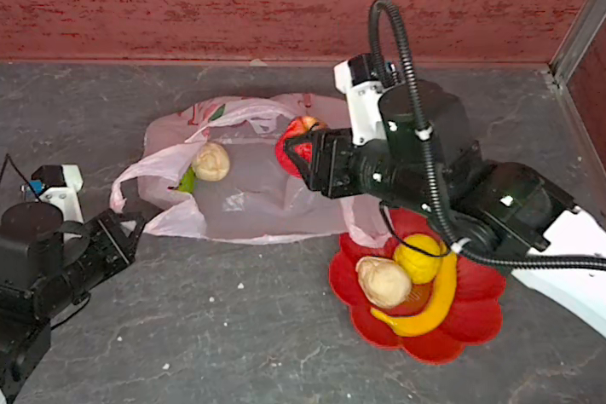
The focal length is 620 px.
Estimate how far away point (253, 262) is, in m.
0.964
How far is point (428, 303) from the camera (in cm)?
90.8
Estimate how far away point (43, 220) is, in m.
0.588
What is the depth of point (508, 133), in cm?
114.4
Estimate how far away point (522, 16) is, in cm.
118.3
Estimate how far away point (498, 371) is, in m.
0.868
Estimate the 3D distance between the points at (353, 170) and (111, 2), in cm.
69.1
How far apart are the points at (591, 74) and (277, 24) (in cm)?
61.4
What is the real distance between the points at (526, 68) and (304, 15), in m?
0.468
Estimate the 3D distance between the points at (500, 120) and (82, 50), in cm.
82.7
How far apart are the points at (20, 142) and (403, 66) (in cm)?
82.0
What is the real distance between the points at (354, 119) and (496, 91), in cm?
69.2
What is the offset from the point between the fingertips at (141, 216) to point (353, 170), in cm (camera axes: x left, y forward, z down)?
-23.9, -15.3, -7.0
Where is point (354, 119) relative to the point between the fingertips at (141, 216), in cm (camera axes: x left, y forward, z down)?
-24.1, -14.9, -12.2
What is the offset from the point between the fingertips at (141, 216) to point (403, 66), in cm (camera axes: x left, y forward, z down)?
-25.3, -29.3, -16.3
